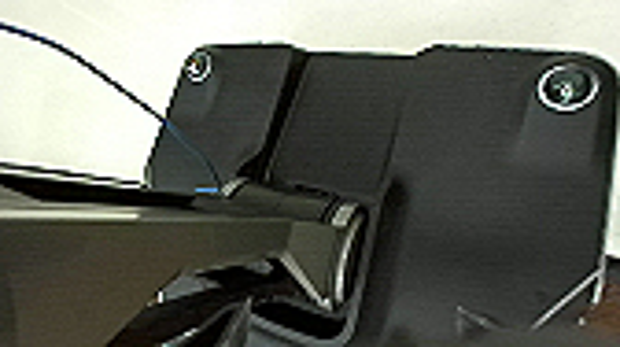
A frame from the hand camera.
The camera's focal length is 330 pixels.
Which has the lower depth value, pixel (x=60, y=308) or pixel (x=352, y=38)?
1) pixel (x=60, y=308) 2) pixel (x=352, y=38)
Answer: 1
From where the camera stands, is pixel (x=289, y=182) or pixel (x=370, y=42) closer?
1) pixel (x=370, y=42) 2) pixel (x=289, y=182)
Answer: 2
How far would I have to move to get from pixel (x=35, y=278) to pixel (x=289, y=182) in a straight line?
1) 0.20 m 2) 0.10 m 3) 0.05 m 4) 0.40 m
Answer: 4
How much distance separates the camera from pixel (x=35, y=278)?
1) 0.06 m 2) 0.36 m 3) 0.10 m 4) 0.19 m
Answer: 3
